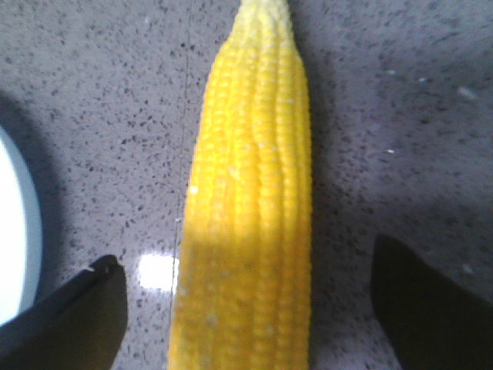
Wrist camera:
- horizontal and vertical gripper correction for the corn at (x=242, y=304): 0.1 inches to the left / 0.5 inches down
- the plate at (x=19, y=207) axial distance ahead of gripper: 2.6 inches
